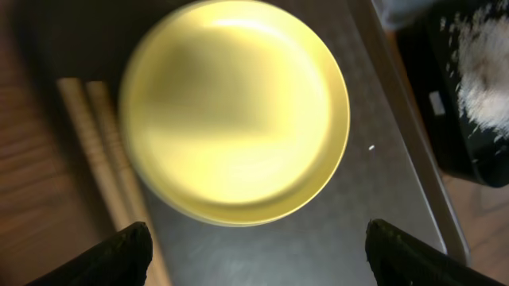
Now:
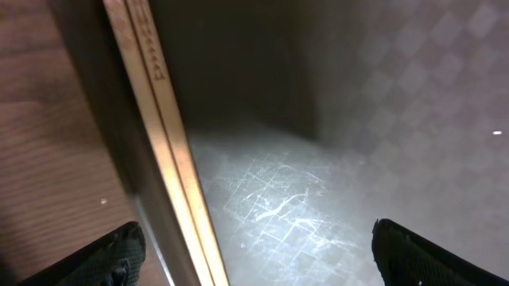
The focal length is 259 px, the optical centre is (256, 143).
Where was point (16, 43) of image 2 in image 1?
[33, 175]
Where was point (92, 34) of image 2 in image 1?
[78, 163]
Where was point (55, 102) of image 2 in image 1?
[54, 205]
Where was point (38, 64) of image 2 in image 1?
[45, 184]
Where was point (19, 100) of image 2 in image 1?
[32, 207]
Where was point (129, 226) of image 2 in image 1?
on the gripper
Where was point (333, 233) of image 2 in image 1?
[241, 255]
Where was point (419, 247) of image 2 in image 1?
on the gripper
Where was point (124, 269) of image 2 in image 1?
on the gripper
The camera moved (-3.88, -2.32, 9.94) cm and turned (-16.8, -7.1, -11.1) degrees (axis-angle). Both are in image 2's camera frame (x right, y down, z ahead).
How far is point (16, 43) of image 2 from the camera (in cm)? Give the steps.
In image 1: (33, 175)
Lens distortion: small
With the camera's turn undone = (33, 175) rotated by (16.8, 7.1, 11.1) degrees = (84, 61)
Parallax in x = 84 - 16 = 68 px
Pixels from centre = 84 - 256 = -172 px
Depth = (focal length · move right - pixels from centre · move ahead) / parallax = (259 · (-3.88) - (-172) · 9.94) / 68 = (-1004.92 - (-1709.68)) / 68 = 704.76 / 68 = 10.4 cm
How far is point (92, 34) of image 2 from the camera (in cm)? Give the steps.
In image 1: (78, 163)
Lens distortion: small
With the camera's turn undone = (78, 163) rotated by (16.8, 7.1, 11.1) degrees = (123, 57)
Parallax in x = 123 - 92 = 31 px
Pixels from centre = 123 - 256 = -133 px
Depth = (focal length · move right - pixels from centre · move ahead) / parallax = (259 · (-3.88) - (-133) · 9.94) / 31 = (-1004.92 - (-1322.02)) / 31 = 317.1 / 31 = 10.2 cm
